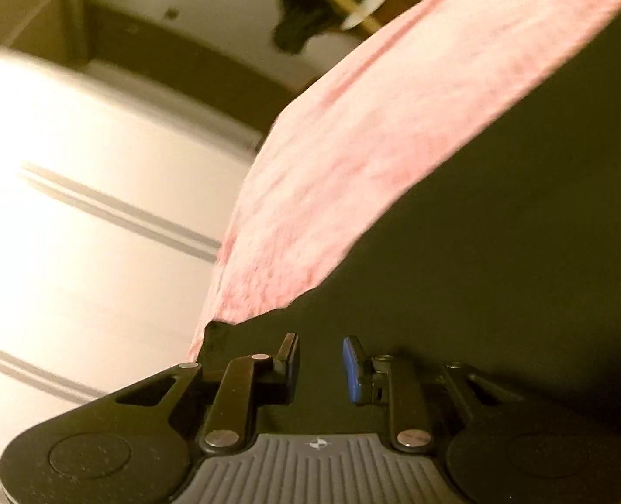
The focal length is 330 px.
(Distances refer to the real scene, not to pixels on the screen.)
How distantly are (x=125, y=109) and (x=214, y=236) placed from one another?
74.7cm

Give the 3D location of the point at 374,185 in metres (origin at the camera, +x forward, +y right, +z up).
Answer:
(0.282, 0.056, 0.059)

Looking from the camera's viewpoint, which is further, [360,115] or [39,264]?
[39,264]

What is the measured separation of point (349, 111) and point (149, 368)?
4.465 feet

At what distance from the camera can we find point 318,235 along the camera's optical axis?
341mm

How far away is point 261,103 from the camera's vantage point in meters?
2.400

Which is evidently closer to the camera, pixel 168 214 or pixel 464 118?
pixel 464 118

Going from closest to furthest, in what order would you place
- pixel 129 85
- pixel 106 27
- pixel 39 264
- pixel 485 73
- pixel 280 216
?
pixel 485 73 < pixel 280 216 < pixel 39 264 < pixel 106 27 < pixel 129 85

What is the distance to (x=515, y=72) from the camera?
0.178 metres

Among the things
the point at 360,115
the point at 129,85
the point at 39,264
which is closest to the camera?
the point at 360,115

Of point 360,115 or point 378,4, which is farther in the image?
point 378,4

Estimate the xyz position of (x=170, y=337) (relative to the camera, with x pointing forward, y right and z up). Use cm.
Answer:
(132.4, -61.7, -36.9)

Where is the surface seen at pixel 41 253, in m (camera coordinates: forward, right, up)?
(1.034, -1.118, 0.012)

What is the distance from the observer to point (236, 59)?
218.7 centimetres

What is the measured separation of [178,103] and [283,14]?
145.3cm

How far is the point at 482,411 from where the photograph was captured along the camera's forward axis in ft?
0.194

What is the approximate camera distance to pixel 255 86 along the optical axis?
2.335 metres

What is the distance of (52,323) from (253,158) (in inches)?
47.36

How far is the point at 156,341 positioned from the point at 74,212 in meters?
0.671

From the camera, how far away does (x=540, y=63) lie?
15.9 centimetres

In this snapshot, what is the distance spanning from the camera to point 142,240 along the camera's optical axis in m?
1.274

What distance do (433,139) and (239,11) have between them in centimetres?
212.2

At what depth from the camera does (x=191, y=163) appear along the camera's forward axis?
1.388 m
